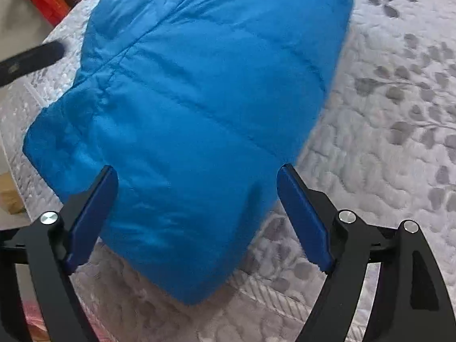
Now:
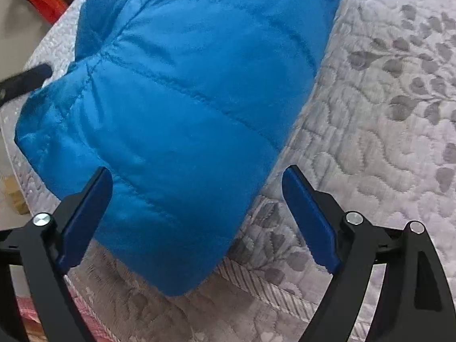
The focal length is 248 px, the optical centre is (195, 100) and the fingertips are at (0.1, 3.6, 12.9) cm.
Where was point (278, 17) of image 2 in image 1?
[295, 46]
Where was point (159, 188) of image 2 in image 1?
[173, 199]
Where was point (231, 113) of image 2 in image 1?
[248, 136]
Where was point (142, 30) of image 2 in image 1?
[161, 48]
